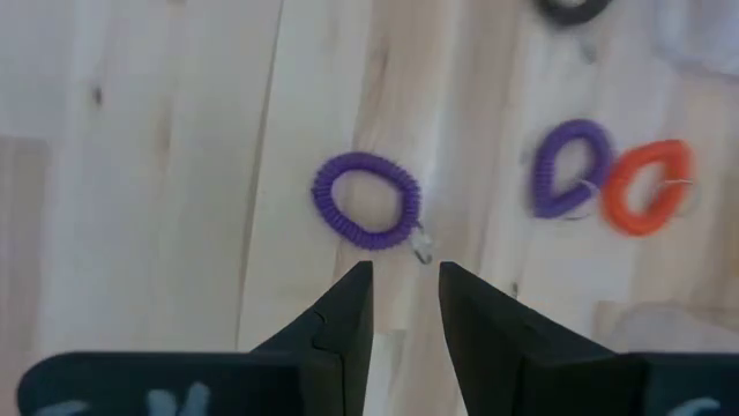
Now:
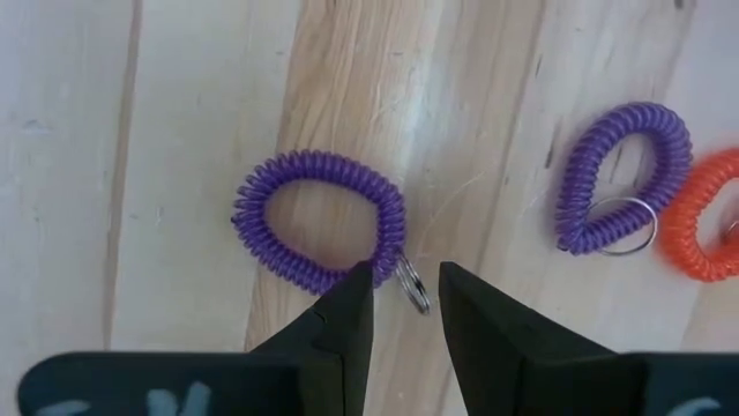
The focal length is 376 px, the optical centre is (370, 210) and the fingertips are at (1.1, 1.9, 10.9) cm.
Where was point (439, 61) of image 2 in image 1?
[447, 103]
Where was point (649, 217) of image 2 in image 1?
[594, 193]
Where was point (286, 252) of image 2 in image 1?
[345, 220]
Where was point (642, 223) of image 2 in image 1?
[590, 197]
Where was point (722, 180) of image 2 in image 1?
[638, 167]
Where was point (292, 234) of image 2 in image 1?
[350, 206]
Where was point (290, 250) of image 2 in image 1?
[347, 219]
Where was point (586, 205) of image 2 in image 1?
[550, 186]
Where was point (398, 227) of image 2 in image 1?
[414, 205]
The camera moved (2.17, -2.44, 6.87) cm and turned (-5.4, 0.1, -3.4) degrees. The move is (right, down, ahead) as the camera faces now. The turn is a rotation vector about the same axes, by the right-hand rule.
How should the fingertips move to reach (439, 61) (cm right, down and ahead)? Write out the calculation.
In image 1: (447, 103)
Lens distortion: small, but the parallax is too slight for a reliable depth
Estimated depth ≈ 12.1 cm
Right of the camera = (x − centre x) × depth ÷ focal length = (439 − 370) × 12.1 ÷ 376 = 2.2 cm
Down from the camera = (y − centre y) × depth ÷ focal length = (61 − 210) × 12.1 ÷ 376 = -4.8 cm
Offset = (right, down, depth) − fingertips = (2.2, -4.8, 12.1) − (1.1, 1.9, 10.9) = (1.1, -6.7, 1.2) cm
Between the fingers? no
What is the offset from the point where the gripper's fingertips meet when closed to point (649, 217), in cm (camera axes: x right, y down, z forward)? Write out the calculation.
In image 1: (594, 193)
Lens distortion: small
Without the rotation = (594, 193) rotated by (5.4, -0.1, 3.4) degrees = (596, 171)
Parallax in x = 596 − 649 = -53 px
Pixels from centre = 596 − 370 = 226 px
Depth = (focal length × move right − pixels from centre × move ahead) ÷ parallax = (376 × 2.17 − 226 × 6.87) ÷ (-53) = (815.92 − 1552.62) ÷ (-53) = -736.7 ÷ (-53) = 13.9 cm
Right of the camera ≈ 10.5 cm
Down from the camera ≈ 0.3 cm
Offset = (right, down, depth) − fingertips = (10.5, 0.3, 13.9) − (1.1, 1.9, 10.9) = (9.4, -1.6, 3.0) cm
Between the fingers? no
